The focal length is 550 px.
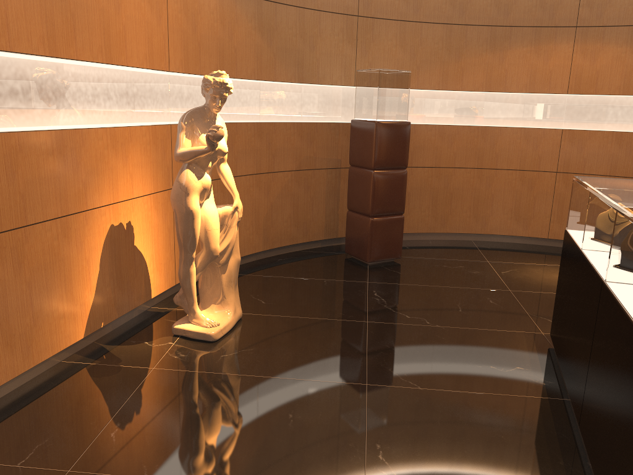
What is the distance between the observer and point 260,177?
563 cm

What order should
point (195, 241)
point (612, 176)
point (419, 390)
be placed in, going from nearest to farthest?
point (419, 390)
point (195, 241)
point (612, 176)

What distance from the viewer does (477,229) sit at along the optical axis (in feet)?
22.9

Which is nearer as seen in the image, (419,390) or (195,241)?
(419,390)

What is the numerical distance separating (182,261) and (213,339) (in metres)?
0.58

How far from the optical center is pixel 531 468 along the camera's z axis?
2593 millimetres

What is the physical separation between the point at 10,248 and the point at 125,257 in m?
1.04

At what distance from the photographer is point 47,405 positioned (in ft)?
9.81

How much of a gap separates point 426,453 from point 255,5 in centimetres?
424

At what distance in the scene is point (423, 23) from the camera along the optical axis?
6320mm

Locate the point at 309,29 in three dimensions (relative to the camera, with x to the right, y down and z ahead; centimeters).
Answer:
(-7, -217, 572)

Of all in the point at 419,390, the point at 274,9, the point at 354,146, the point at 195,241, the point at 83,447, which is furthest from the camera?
the point at 354,146

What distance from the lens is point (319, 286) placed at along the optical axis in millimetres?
5101

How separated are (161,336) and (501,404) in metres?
2.31

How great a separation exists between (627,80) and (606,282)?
4.60 m

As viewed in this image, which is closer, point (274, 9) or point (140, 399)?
point (140, 399)

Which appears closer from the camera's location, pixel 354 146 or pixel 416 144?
pixel 354 146

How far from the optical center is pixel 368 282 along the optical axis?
5.26m

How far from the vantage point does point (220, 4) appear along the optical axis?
15.8 feet

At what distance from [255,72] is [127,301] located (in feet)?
8.43

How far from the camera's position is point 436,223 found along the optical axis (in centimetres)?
694

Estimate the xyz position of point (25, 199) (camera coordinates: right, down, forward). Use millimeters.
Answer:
(-1602, -209, 3012)

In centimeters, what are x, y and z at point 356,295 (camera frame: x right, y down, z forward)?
(36, 52, 489)
